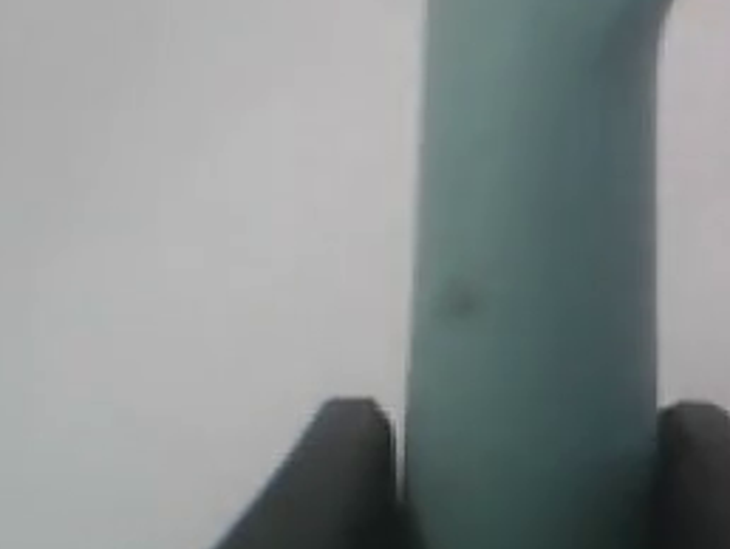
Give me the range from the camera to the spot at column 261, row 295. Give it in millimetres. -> Roughly 191 mm
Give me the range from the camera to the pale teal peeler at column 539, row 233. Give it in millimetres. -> Roughly 101 mm
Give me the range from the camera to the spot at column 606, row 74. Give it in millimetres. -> Roughly 100 mm
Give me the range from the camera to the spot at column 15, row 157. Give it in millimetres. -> Roughly 189 mm
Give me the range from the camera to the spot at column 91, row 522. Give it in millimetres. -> Roughly 202 mm
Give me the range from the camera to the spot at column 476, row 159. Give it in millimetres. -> Roughly 102 mm
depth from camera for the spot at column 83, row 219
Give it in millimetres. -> Roughly 190 mm
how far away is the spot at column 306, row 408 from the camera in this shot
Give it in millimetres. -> Roughly 195 mm
